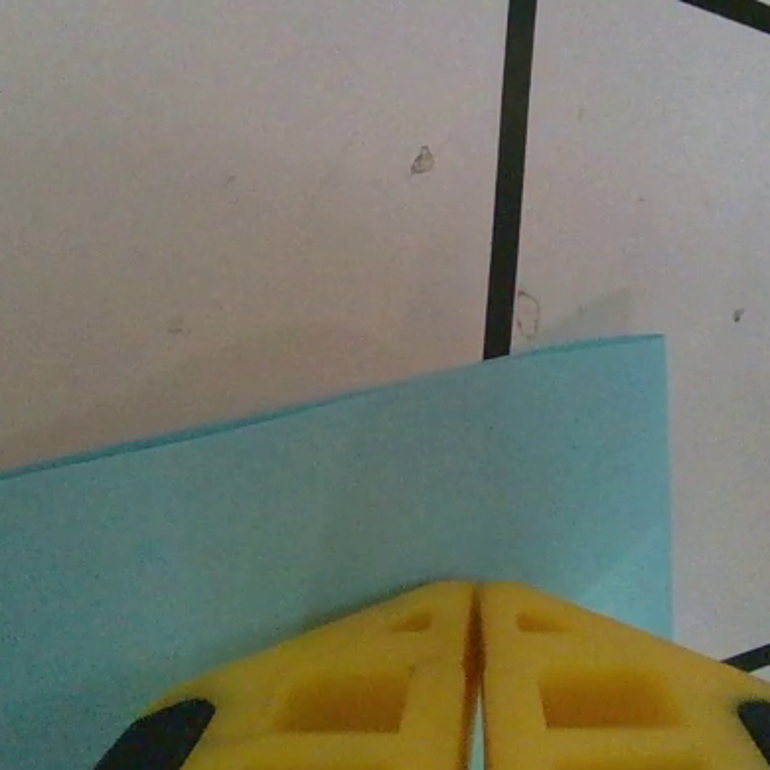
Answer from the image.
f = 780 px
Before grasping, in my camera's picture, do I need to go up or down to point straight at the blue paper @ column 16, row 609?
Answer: Head up to aim at the blue paper.
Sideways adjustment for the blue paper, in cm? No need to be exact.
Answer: Estimate: 4 centimeters to the left.
